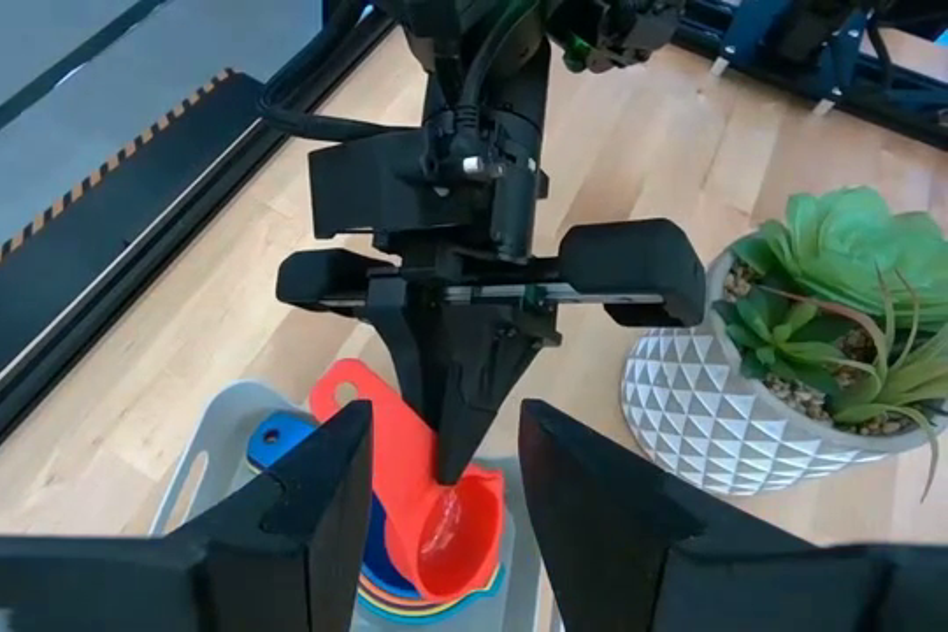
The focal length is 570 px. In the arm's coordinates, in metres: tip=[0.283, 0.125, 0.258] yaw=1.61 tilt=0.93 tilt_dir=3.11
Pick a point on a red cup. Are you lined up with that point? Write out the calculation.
Red cup: at (429, 492)
Going straight down, the gripper lands at: (375, 580)
Error right in the picture: about 0.019 m
Error up in the picture: about 0.026 m
Picture right, in the arm's axes = (cos(yaw), sin(yaw)) = (cos(1.61), sin(1.61)) = (-0.039, 0.999)
Picture up, in the arm's axes = (-sin(yaw), cos(yaw)) = (-0.999, -0.039)
Move = error right * picture right + error up * picture up = 0.019 * (-0.039, 0.999) + 0.026 * (-0.999, -0.039) = (-0.027, 0.018) m
Goal = tip + move = (0.283, 0.125) + (-0.027, 0.018) = (0.256, 0.143) m
Distance to move = sqrt((-0.027)^2 + 0.018^2) = 0.032 m
Lined up (within 0.02 m)? 0.032 >= 0.02, so no
